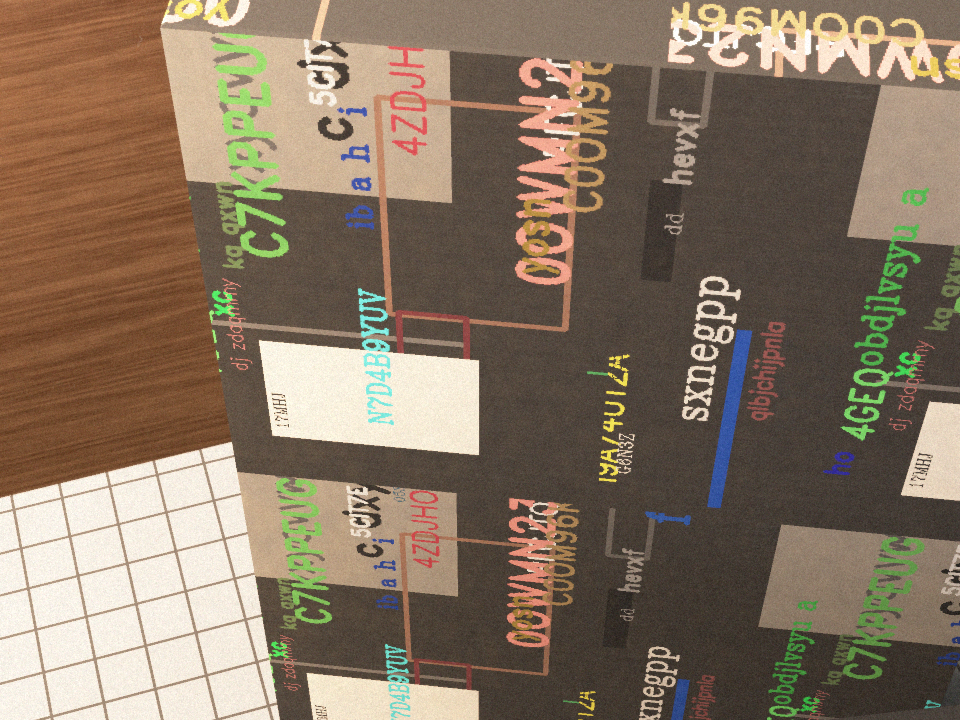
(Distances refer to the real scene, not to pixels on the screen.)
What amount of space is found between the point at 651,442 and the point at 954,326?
8.3 cm

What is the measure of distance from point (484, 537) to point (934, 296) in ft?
0.490

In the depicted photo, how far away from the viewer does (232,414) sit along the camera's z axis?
1.530 feet

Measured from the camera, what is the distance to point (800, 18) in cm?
36.9

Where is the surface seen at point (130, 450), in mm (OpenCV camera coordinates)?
(-169, 44, 891)

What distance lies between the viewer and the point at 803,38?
0.365 meters

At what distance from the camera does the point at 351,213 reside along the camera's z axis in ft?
1.325

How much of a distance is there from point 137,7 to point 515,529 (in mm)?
303

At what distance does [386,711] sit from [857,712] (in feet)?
0.477

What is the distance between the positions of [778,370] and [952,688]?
0.241 metres

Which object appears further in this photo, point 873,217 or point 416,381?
point 416,381

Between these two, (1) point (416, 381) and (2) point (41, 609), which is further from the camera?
(2) point (41, 609)

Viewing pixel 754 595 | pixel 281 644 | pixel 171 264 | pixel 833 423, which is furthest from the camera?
pixel 171 264

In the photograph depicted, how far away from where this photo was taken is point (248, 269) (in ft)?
1.385

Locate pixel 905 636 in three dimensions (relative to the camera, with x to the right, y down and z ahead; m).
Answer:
(0.118, 0.077, 0.510)

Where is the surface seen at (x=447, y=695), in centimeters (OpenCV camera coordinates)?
(-1.0, 10.3, 56.6)

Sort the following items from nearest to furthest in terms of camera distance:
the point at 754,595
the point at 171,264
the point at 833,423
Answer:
the point at 833,423, the point at 754,595, the point at 171,264

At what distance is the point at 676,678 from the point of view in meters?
0.542

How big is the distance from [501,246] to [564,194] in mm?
22

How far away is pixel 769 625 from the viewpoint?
1.685 ft

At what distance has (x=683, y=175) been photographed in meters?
0.383

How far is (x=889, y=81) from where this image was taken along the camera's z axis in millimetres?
358

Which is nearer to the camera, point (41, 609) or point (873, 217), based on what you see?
point (873, 217)
